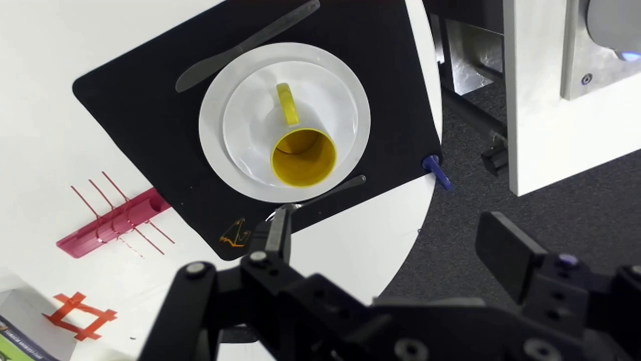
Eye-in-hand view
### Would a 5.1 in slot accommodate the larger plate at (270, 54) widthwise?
no

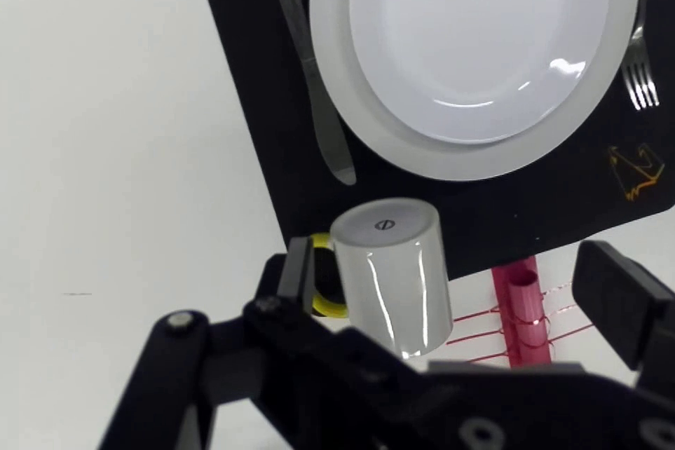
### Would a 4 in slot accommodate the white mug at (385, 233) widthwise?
yes

